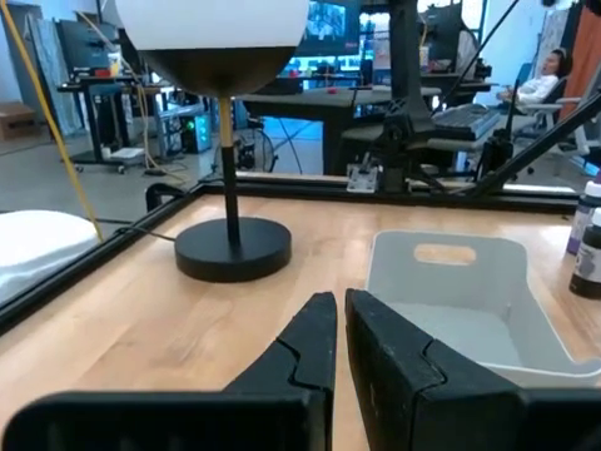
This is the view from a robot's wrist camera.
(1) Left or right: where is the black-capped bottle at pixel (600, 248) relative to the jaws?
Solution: Right
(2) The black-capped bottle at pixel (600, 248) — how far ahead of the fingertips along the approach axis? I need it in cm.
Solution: About 28.0 cm
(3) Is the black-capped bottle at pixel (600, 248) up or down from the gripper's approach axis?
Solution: Down
